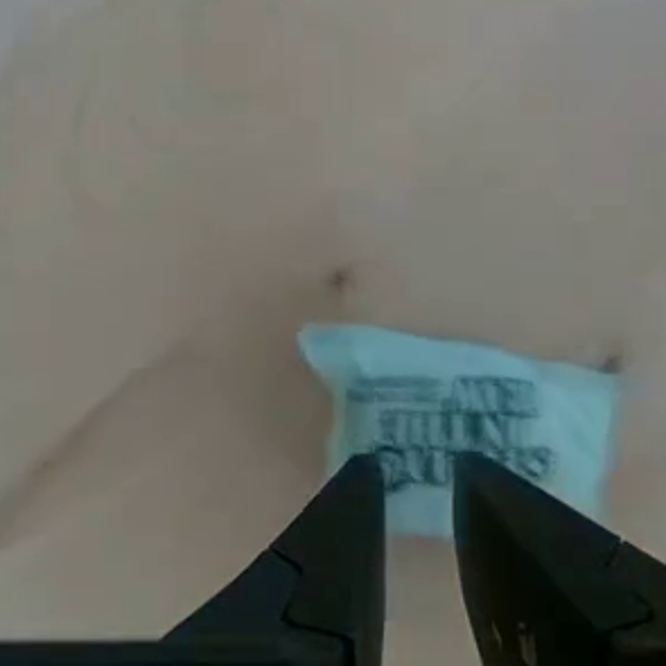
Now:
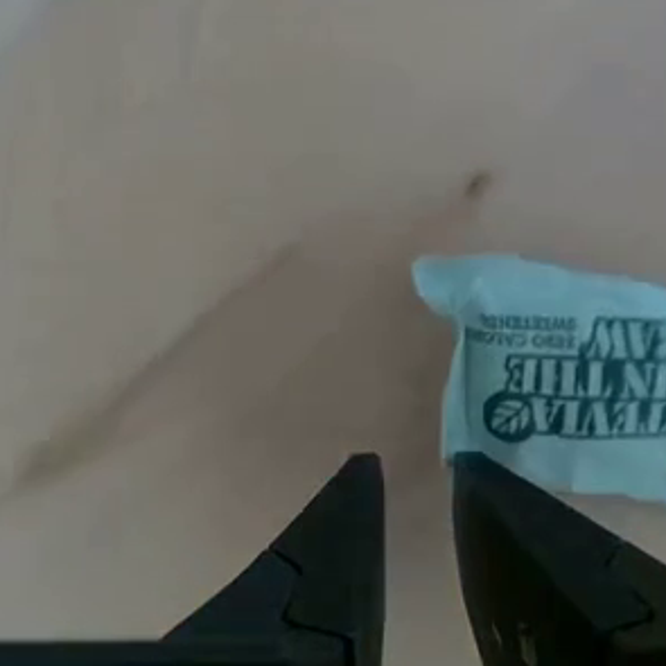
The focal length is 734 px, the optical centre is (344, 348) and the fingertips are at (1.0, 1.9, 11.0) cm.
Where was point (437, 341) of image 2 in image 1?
[320, 403]
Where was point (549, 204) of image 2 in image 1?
[407, 288]
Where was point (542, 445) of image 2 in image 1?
[416, 491]
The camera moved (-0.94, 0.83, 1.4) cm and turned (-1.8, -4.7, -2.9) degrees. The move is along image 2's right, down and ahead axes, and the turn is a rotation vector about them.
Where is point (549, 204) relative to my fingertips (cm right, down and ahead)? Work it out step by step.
Same point in image 1: (407, 288)
Lens distortion: small
Without the rotation = (407, 288) rotated by (1.8, 4.7, 2.9) degrees = (472, 269)
Parallax in x = 472 − 549 = -77 px
Pixels from centre = 472 − 344 = 128 px
Depth = (focal length × move right − pixels from centre × move ahead) ÷ parallax = (734 × (-0.94) − 128 × 1.4) ÷ (-77) = (-689.96 − 179.2) ÷ (-77) = -869.16 ÷ (-77) = 11.3 cm
Right of the camera = (x − centre x) × depth ÷ focal length = (549 − 344) × 11.3 ÷ 734 = 3.2 cm
Down from the camera = (y − centre y) × depth ÷ focal length = (204 − 348) × 11.3 ÷ 734 = -2.2 cm
Offset = (right, down, depth) − fingertips = (3.2, -2.2, 11.3) − (1.0, 1.9, 11.0) = (2.2, -4.1, 0.3) cm
Between the fingers? no
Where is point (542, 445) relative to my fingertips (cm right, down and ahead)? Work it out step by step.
Same point in image 1: (416, 491)
Lens distortion: small
Without the rotation = (416, 491) rotated by (1.8, 4.7, 2.9) degrees = (470, 474)
Parallax in x = 470 − 542 = -72 px
Pixels from centre = 470 − 344 = 126 px
Depth = (focal length × move right − pixels from centre × move ahead) ÷ parallax = (734 × (-0.94) − 126 × 1.4) ÷ (-72) = (-689.96 − 176.4) ÷ (-72) = -866.36 ÷ (-72) = 12.0 cm
Right of the camera = (x − centre x) × depth ÷ focal length = (542 − 344) × 12.0 ÷ 734 = 3.2 cm
Down from the camera = (y − centre y) × depth ÷ focal length = (445 − 348) × 12.0 ÷ 734 = 1.6 cm
Offset = (right, down, depth) − fingertips = (3.2, 1.6, 12.0) − (1.0, 1.9, 11.0) = (2.2, -0.3, 1.0) cm
Between the fingers? maybe
